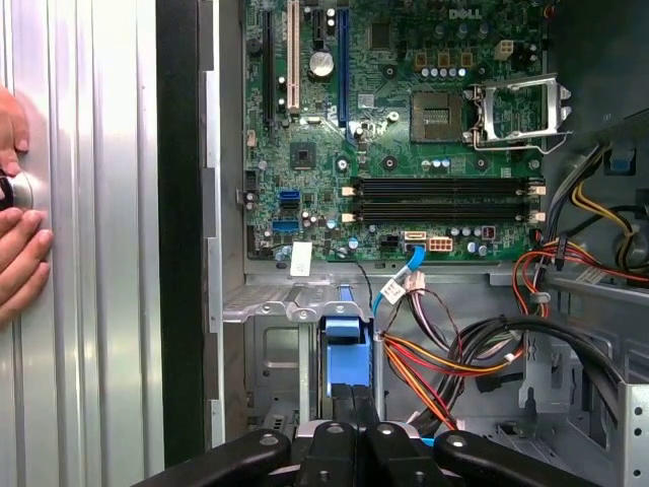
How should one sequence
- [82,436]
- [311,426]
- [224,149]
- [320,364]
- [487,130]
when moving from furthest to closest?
[82,436], [487,130], [224,149], [320,364], [311,426]

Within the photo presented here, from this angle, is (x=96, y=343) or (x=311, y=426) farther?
(x=96, y=343)

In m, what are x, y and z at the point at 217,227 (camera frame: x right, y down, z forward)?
(-0.050, -0.010, 0.185)

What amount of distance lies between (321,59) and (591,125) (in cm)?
20.5

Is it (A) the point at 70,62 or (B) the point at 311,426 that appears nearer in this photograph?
(B) the point at 311,426

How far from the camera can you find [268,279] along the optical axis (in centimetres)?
34.1

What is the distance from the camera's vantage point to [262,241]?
331 millimetres

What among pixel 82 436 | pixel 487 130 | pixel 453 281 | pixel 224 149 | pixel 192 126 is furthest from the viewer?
pixel 82 436

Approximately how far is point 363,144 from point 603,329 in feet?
0.701

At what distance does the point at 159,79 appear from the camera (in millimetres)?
176

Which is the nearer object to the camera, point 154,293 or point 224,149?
point 224,149

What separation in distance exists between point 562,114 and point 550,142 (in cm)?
2.2

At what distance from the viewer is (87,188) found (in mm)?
355

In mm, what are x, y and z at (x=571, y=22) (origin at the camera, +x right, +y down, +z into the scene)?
(185, -170, 298)

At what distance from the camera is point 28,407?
0.362 meters

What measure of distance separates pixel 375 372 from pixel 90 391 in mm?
293

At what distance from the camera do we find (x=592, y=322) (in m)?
0.263

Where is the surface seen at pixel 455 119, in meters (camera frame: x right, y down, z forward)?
(0.107, -0.106, 0.326)

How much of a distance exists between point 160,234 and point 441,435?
0.457 ft

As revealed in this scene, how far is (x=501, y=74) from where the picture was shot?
32.5cm

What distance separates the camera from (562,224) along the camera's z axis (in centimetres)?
33.6

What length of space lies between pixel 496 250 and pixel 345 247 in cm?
12.5

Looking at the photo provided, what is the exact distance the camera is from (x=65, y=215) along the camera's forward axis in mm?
356
